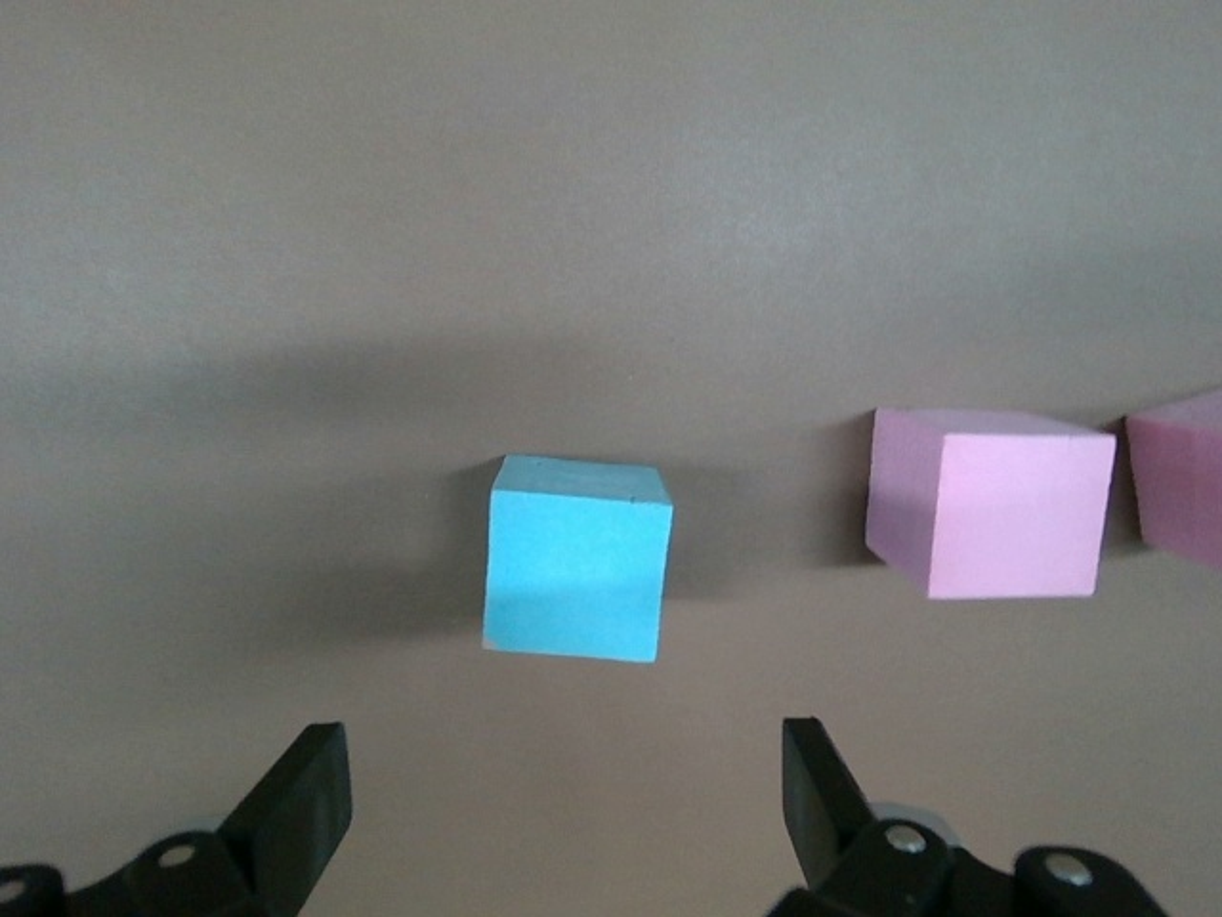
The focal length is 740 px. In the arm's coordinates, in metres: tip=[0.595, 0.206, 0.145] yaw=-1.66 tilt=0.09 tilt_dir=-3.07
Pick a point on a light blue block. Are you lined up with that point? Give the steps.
Light blue block: at (579, 530)
Going straight down, the gripper lands at: (577, 584)
Offset right in the picture: about 0.001 m
Offset up in the picture: about 0.019 m
Picture right, in the arm's axes = (cos(yaw), sin(yaw)) = (cos(-1.66), sin(-1.66)) = (-0.089, -0.996)
Picture up, in the arm's axes = (-sin(yaw), cos(yaw)) = (0.996, -0.089)
Move = offset right * picture right + offset up * picture up = 0.001 * (-0.089, -0.996) + 0.019 * (0.996, -0.089) = (0.019, -0.003) m
Goal = tip + move = (0.595, 0.206) + (0.019, -0.003) = (0.614, 0.203) m
Distance to move = sqrt(0.019^2 + (-0.003)^2) = 0.019 m
Lined up (within 0.02 m)? 0.019 < 0.02, so yes
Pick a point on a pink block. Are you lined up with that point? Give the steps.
Pink block: at (986, 497)
Going straight down, the gripper lands at: (577, 584)
Offset right in the picture: about 0.141 m
Offset up in the picture: about 0.027 m
Picture right, in the arm's axes = (cos(yaw), sin(yaw)) = (cos(-1.66), sin(-1.66)) = (-0.089, -0.996)
Picture up, in the arm's axes = (-sin(yaw), cos(yaw)) = (0.996, -0.089)
Move = offset right * picture right + offset up * picture up = 0.141 * (-0.089, -0.996) + 0.027 * (0.996, -0.089) = (0.014, -0.143) m
Goal = tip + move = (0.595, 0.206) + (0.014, -0.143) = (0.609, 0.063) m
Distance to move = sqrt(0.014^2 + (-0.143)^2) = 0.144 m
Lined up (within 0.02 m)? 0.144 >= 0.02, so no
